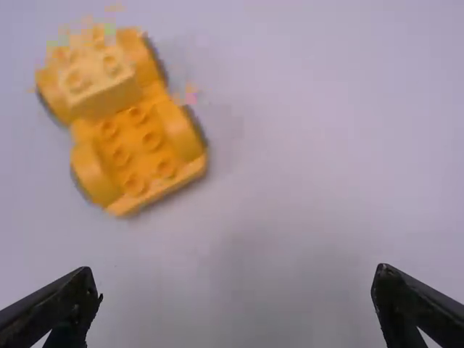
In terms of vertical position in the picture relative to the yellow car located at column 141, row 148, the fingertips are further down.
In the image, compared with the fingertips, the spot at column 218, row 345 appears lower.
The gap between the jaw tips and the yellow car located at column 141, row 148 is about 76 mm.
